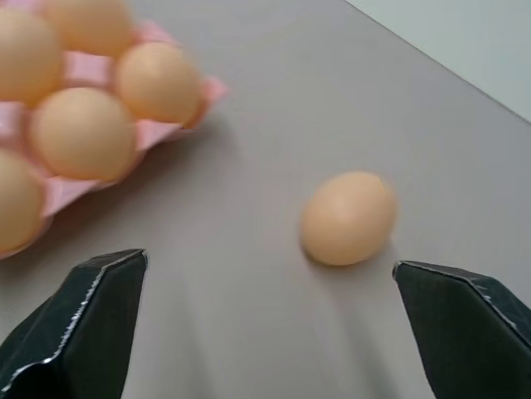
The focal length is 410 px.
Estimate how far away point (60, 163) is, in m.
0.155
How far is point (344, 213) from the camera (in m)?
0.165
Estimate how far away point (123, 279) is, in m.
0.080
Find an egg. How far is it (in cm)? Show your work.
Position in the image: (348, 215)
Edge pixels: (348, 173), (348, 264)
Apparent span = 264 - 173 = 91 px
Physical span: about 3.9 cm
Distance = focal length * physical span / apparent span = 410 * 3.9 / 91 = 17.6 cm
